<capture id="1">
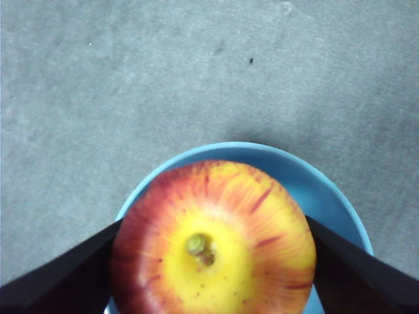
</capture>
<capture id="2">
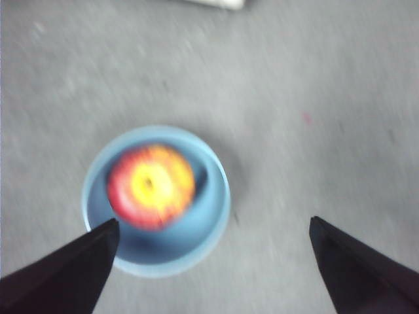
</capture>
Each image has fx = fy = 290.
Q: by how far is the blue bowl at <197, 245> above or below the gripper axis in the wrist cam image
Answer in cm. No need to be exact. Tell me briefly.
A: Just 9 cm down.
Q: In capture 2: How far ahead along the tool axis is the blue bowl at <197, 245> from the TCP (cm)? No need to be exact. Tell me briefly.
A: Around 10 cm forward.
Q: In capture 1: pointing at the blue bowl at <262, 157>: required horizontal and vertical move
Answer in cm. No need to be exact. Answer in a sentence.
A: Move the gripper 2 cm to the right and 2 cm up.
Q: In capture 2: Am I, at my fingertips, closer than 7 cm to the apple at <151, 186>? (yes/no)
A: No
